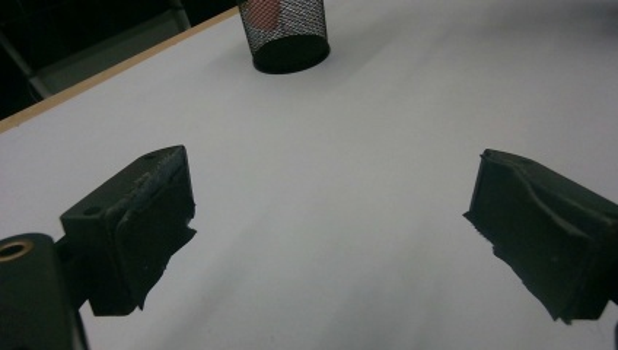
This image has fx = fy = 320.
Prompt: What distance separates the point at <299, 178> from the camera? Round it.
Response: 8 inches

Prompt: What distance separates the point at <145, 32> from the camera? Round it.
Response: 64 inches

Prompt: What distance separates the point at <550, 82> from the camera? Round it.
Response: 9 inches

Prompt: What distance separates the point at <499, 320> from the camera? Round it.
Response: 5 inches

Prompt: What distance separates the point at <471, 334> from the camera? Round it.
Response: 5 inches

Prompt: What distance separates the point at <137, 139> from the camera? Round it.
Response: 11 inches

